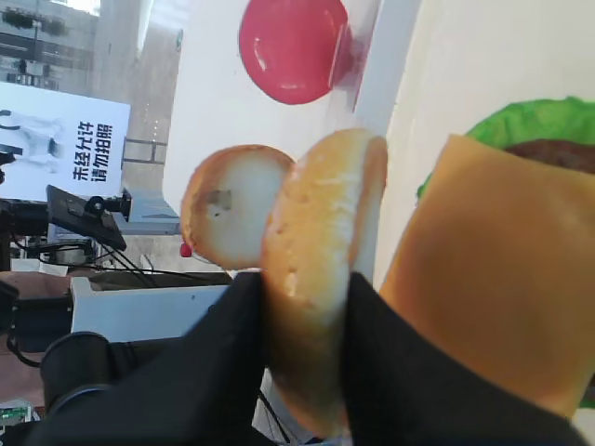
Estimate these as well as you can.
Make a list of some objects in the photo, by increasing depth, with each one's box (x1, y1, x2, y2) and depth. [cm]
bread bun half: [261, 129, 388, 438], 10.5 cm
brown burger patty: [506, 139, 595, 174], 15.6 cm
green lettuce: [467, 97, 595, 150], 17.1 cm
red plastic bowl: [239, 0, 350, 105], 29.3 cm
bread bun half: [180, 145, 294, 269], 31.4 cm
white paper sign: [0, 83, 130, 202], 240.1 cm

